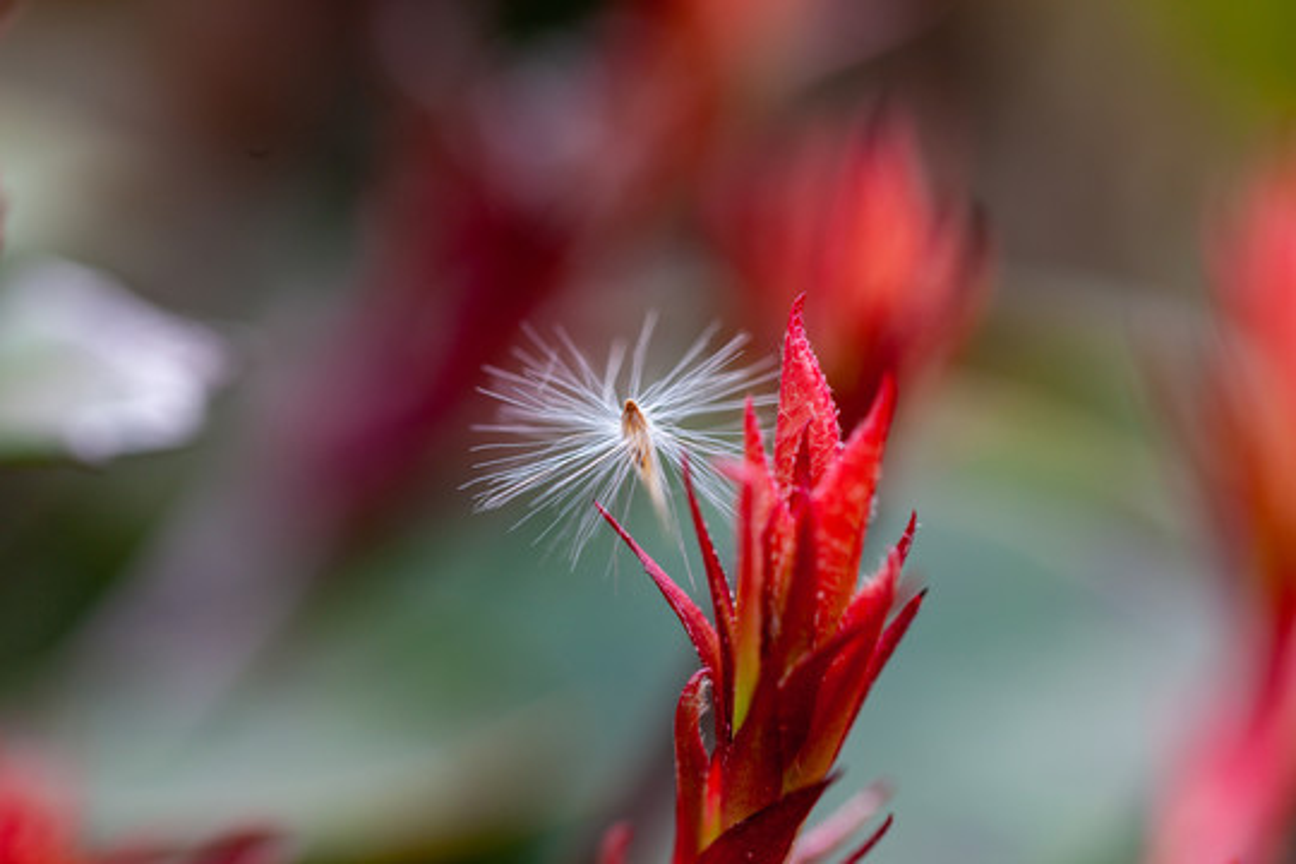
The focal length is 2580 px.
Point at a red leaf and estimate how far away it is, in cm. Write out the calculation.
Pixel: (752, 562)
Edge pixels: (738, 726), (750, 399)
Apparent size = √((750 − 738)² + (726 − 399)²) = 327 px
True size ≈ 1.5 cm
Depth = focal length × true size / apparent size = 2580 × 1.5 / 327 = 11.8 cm
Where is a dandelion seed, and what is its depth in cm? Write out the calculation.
Pixel: (613, 430)
Edge pixels: (474, 466), (776, 375)
Apparent size = √((776 − 474)² + (466 − 375)²) = 315 px
True size ≈ 1.8 cm
Depth = focal length × true size / apparent size = 2580 × 1.8 / 315 = 14.7 cm
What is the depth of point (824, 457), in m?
0.12
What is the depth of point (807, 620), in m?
0.12
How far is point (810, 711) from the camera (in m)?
0.12
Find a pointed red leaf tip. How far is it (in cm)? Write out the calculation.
Pixel: (716, 608)
Edge pixels: (687, 457), (728, 738)
Apparent size = √((728 − 687)² + (738 − 457)²) = 284 px
True size ≈ 1.3 cm
Depth = focal length × true size / apparent size = 2580 × 1.3 / 284 = 11.8 cm
